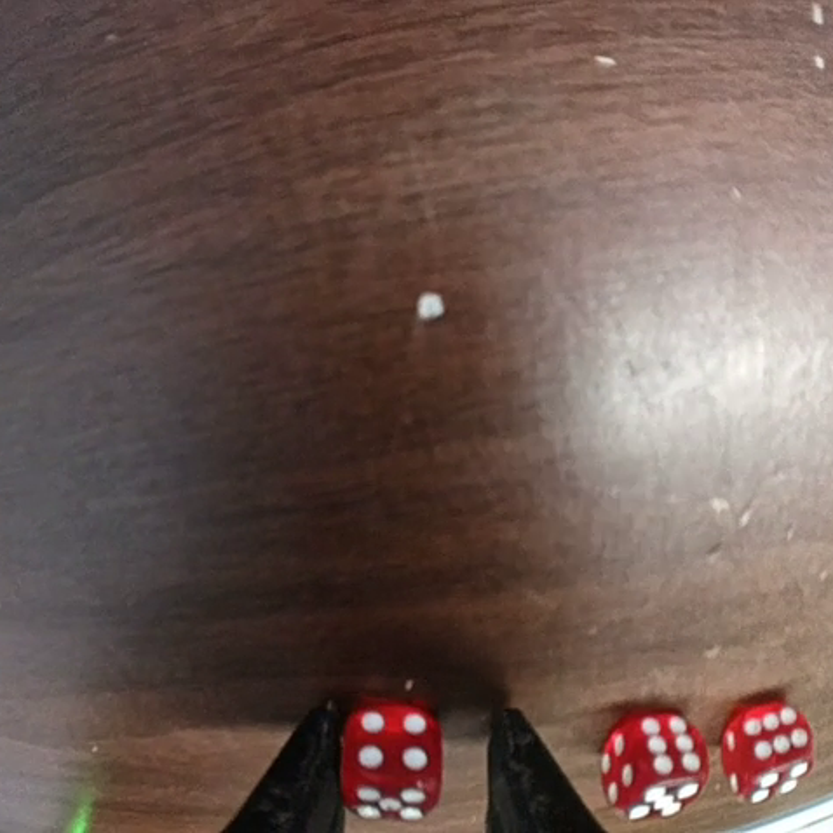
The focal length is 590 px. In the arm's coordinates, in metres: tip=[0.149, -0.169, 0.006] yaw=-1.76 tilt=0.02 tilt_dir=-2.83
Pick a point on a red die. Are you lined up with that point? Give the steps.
Red die: at (389, 738)
Going straight down, the gripper lands at: (412, 736)
Offset right in the picture ≈ -0.003 m
Offset up in the picture ≈ 0.006 m
Picture right, in the arm's axes = (cos(yaw), sin(yaw)) = (cos(-1.76), sin(-1.76)) = (-0.188, -0.982)
Picture up, in the arm's axes = (-sin(yaw), cos(yaw)) = (0.982, -0.188)
Move = offset right × picture right + offset up × picture up = -0.003 × (-0.188, -0.982) + 0.006 × (0.982, -0.188) = (0.006, 0.002) m
Target = tip + move = (0.149, -0.169) + (0.006, 0.002) = (0.155, -0.167) m
Distance to move = √(0.006² + 0.002²) = 0.006 m
Lined up (within 0.02 m)? 0.006 < 0.02, so yes
